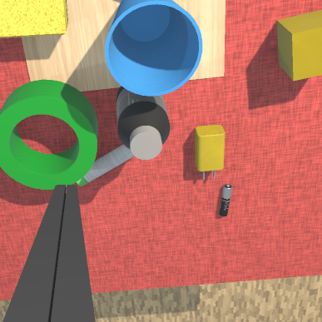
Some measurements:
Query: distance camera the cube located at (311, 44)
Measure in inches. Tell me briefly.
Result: The cube located at (311, 44) sits 19.0 in from the camera.
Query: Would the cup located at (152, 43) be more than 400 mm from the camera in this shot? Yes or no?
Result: Yes.
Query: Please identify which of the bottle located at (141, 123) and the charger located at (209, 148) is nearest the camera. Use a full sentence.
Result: Measured from the camera, the closer of the bottle located at (141, 123) and the charger located at (209, 148) is the bottle.
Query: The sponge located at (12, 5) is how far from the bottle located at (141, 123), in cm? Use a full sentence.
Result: The straight-line distance between the bottle located at (141, 123) and the sponge located at (12, 5) is 16.5 cm.
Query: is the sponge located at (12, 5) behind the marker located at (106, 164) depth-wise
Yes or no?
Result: No.
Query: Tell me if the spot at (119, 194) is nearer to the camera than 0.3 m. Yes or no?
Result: No.
